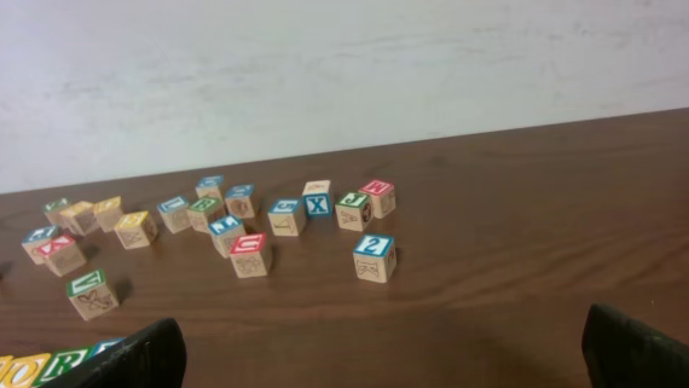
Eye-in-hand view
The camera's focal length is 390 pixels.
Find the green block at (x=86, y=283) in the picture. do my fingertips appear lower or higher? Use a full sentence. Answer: The fingertips are lower in the picture.
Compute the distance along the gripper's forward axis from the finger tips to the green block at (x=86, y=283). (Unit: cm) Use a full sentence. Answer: Along the tool axis, the green block at (x=86, y=283) sits beyond the tool tip by 21.8 cm.
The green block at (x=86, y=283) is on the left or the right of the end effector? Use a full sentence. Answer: From the hand's current position, the green block at (x=86, y=283) is to the left.
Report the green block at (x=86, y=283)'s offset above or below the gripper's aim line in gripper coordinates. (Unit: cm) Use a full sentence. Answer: The gripper's vertical error to the green block at (x=86, y=283), expressed in its own frame, is 14.0 cm down.
